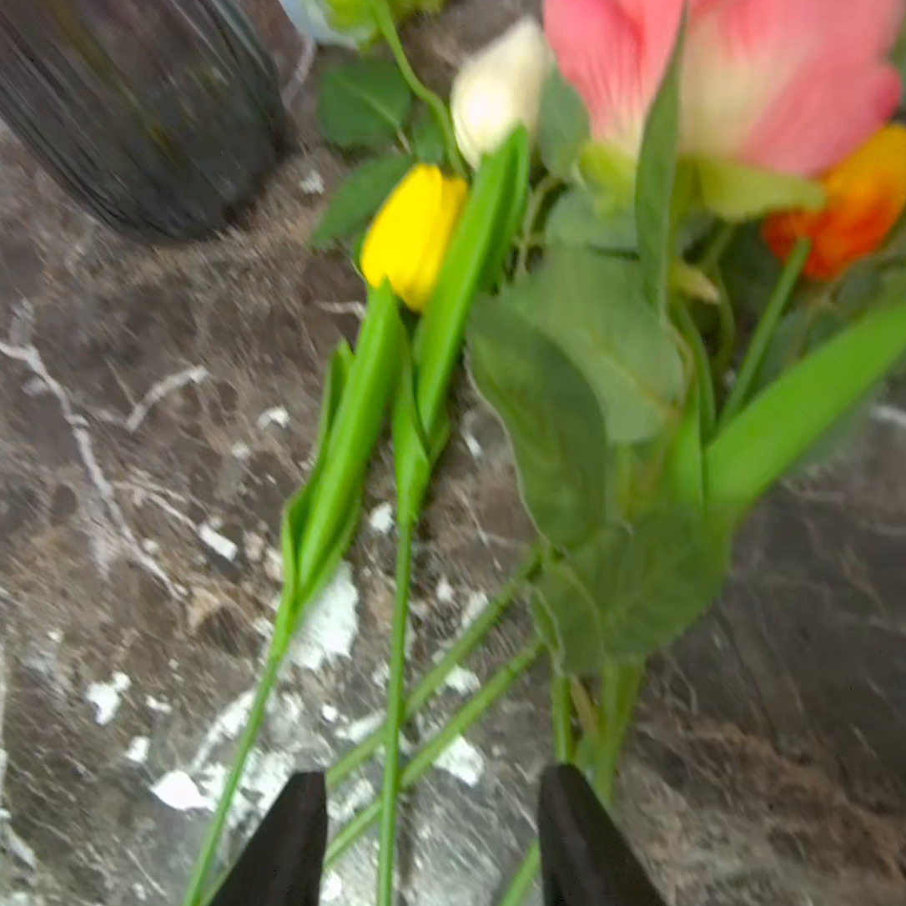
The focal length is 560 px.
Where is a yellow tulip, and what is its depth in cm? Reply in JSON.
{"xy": [413, 227], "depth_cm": 19.6}
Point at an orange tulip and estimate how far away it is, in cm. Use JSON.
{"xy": [869, 185], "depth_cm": 15.7}
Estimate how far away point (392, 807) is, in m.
0.174
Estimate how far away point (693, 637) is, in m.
0.172
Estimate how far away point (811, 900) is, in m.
0.151
